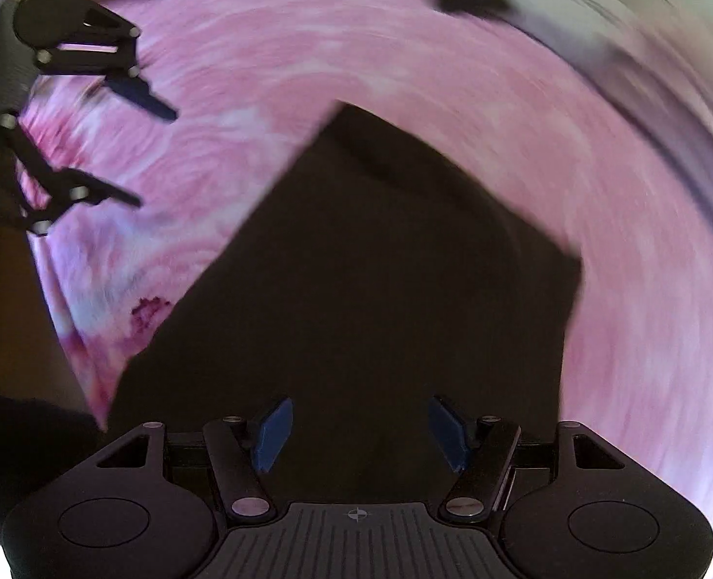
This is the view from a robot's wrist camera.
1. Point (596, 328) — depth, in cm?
Its depth is about 30.7 centimetres.
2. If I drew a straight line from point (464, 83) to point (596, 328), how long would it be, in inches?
My estimate is 14.0 inches.
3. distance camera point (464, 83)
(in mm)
434 millimetres.
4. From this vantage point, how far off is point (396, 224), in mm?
315 millimetres.
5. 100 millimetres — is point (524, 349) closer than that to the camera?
No
